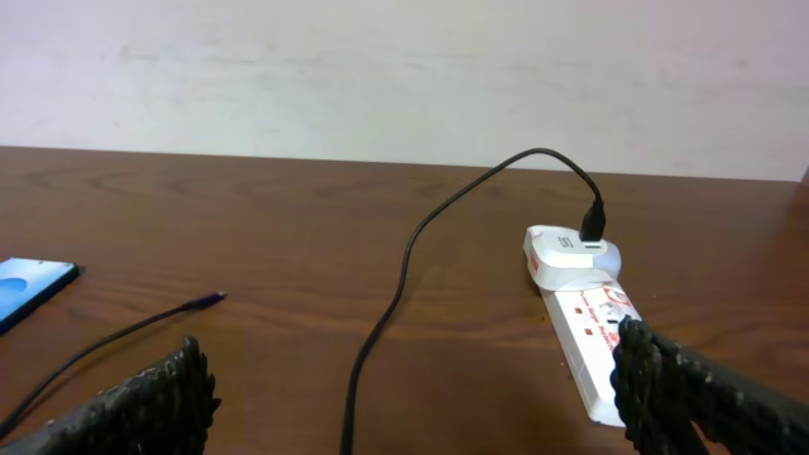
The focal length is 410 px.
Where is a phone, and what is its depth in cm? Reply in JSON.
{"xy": [34, 278], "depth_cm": 35.8}
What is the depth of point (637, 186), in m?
0.572
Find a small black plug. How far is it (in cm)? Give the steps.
Pixel: (594, 221)
Edges: (589, 240), (599, 201)
Span in the image = √((599 − 589)² + (240 − 201)²) = 40 px
Actual span ≈ 3.3 cm
Distance from the camera = focal length × actual span / span in the image = 410 × 3.3 / 40 = 33.8 cm
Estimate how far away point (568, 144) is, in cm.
59.3
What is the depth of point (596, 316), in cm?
30.7
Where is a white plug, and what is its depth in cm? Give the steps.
Pixel: (574, 264)
Edges: (572, 229), (572, 290)
Span in the image = 290 − 229 = 61 px
Actual span ≈ 5.2 cm
Distance from the camera = focal length × actual span / span in the image = 410 × 5.2 / 61 = 35.0 cm
